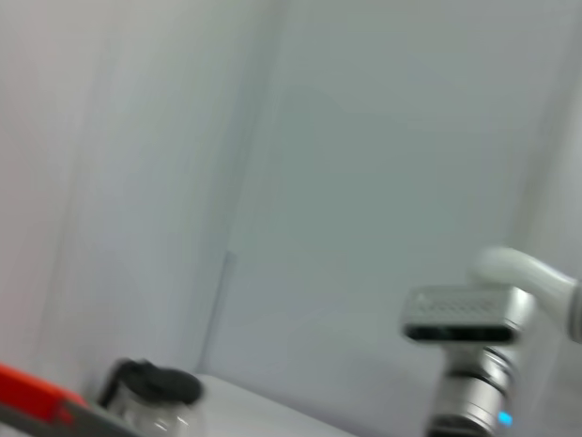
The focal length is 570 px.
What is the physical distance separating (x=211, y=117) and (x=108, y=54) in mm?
232

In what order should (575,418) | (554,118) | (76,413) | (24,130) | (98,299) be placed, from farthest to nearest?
(575,418), (554,118), (98,299), (24,130), (76,413)

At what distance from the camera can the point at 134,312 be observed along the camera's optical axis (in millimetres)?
714

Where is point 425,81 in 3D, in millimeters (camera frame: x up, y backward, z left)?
(192, -808, -188)

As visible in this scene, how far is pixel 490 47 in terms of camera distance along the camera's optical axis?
78.6cm

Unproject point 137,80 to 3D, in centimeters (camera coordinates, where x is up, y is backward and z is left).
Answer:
(14.6, -60.6, 16.2)

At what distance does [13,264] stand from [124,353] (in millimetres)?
252

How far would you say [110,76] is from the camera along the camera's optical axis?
0.565 meters

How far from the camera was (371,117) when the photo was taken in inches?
32.53

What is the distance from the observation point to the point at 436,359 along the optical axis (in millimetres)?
822

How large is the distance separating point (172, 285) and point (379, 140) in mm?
357

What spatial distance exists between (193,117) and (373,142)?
0.857 ft

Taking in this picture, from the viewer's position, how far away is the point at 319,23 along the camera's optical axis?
84.0 centimetres

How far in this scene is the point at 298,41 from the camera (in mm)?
847

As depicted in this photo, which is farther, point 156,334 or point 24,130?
point 156,334

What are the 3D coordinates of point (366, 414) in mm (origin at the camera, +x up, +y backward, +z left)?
(-289, -848, -111)

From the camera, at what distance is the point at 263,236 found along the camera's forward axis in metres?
0.870

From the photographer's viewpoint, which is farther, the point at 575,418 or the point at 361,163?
the point at 575,418

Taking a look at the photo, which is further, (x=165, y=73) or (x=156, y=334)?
(x=156, y=334)

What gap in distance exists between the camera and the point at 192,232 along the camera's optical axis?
2.634ft

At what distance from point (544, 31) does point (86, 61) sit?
58.5 centimetres

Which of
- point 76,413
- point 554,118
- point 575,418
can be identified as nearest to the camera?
point 76,413

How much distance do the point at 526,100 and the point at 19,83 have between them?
62.2 centimetres
